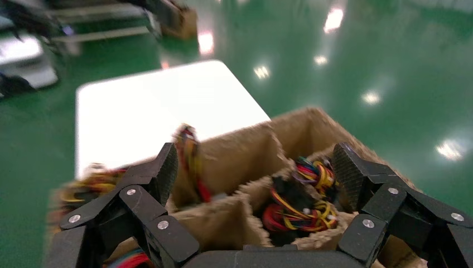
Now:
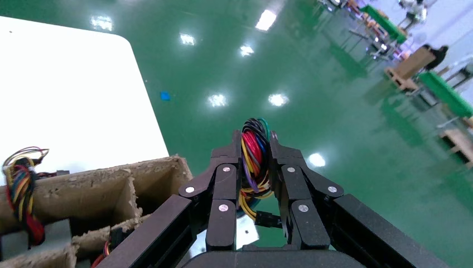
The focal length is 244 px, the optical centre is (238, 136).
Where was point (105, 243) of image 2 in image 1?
[272, 190]
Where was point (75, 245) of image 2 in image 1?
[244, 193]
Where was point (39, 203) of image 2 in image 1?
[205, 167]
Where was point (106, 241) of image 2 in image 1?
[272, 189]
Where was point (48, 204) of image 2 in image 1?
[211, 169]
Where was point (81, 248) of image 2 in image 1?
[251, 199]
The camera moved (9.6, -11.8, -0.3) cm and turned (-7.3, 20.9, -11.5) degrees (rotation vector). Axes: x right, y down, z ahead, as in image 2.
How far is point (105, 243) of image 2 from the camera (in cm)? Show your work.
Same point in image 1: (272, 190)
Lens distortion: small
With the camera's turn undone = (272, 190) rotated by (7.3, -20.9, 11.5) degrees = (174, 155)
Parallax in y = 155 - 243 = -88 px
Pixels from centre = 155 - 136 = 19 px
Depth = (focal length * move down - pixels from centre * move ahead) / parallax = (244 * (-11.8) - 19 * (-0.3)) / (-88) = (-2879.2 - (-5.7)) / (-88) = -2873.5 / (-88) = 32.7 cm
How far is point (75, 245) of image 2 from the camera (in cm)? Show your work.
Same point in image 1: (244, 193)
Lens distortion: small
With the camera's turn undone = (244, 193) rotated by (7.3, -20.9, 11.5) degrees = (144, 154)
Parallax in y = 154 - 245 = -91 px
Pixels from centre = 154 - 136 = 18 px
Depth = (focal length * move down - pixels from centre * move ahead) / parallax = (244 * (-11.8) - 18 * (-0.3)) / (-91) = (-2879.2 - (-5.4)) / (-91) = -2873.8 / (-91) = 31.6 cm
